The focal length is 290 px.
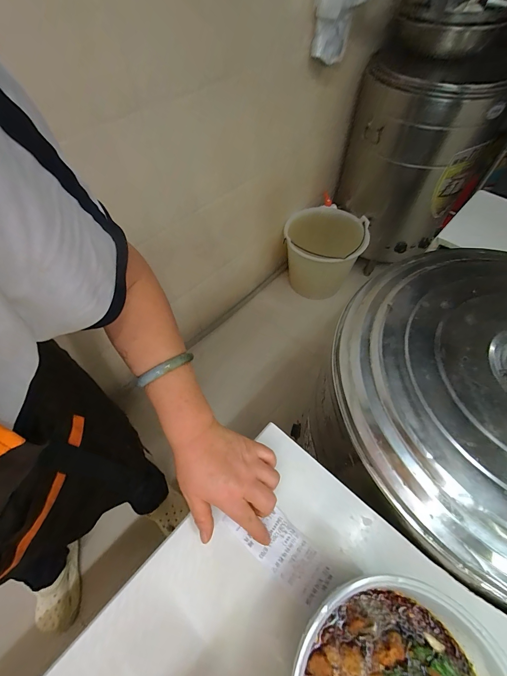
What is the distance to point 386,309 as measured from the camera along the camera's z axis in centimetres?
45.6

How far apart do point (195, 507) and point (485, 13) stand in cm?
158.9

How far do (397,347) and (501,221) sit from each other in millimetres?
572

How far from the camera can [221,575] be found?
0.330 meters

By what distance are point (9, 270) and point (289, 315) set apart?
1.307 metres

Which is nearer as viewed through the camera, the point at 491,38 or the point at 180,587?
the point at 180,587

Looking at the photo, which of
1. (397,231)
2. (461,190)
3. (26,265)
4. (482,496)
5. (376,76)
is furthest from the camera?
(397,231)

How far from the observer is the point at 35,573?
0.796m

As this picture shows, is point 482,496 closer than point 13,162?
No

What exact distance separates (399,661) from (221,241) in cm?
112.9

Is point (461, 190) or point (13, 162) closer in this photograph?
point (13, 162)

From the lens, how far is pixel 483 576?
0.293 metres

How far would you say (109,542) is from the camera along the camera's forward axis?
92.6 centimetres

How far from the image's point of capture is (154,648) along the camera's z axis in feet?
0.987

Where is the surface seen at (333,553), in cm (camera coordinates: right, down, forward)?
(9.1, 24.6, 33.4)

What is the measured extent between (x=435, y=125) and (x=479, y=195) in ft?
1.840

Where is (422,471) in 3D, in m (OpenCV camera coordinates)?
(0.195, 0.154, 0.337)

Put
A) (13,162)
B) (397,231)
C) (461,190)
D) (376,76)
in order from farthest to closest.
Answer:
(397,231) → (461,190) → (376,76) → (13,162)

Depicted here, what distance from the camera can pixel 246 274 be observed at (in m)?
1.341

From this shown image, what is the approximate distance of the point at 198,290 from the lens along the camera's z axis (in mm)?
1295

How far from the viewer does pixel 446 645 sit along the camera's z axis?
246mm

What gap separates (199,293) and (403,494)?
3.680 feet

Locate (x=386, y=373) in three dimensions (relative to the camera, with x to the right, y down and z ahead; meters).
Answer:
(0.181, 0.047, 0.395)
